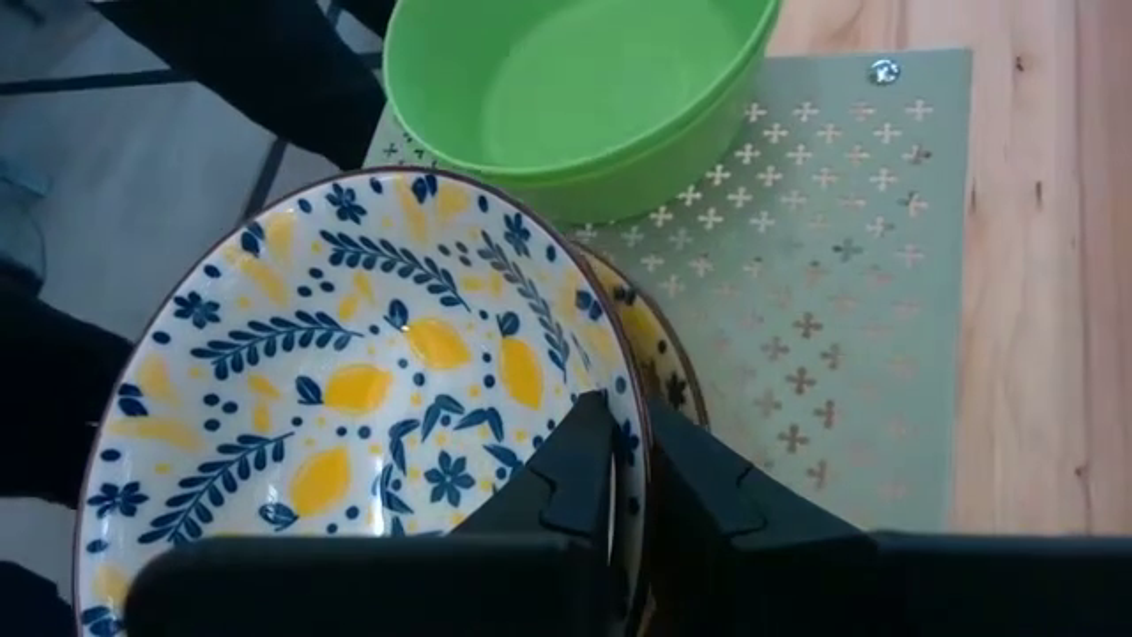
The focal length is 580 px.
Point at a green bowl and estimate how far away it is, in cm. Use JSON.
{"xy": [575, 80], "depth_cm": 20.1}
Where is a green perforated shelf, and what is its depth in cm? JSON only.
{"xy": [832, 266], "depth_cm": 16.4}
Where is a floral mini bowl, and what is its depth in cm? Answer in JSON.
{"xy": [345, 425], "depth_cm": 15.0}
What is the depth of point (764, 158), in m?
0.18
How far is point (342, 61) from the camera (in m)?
0.81
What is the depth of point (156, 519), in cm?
12.9
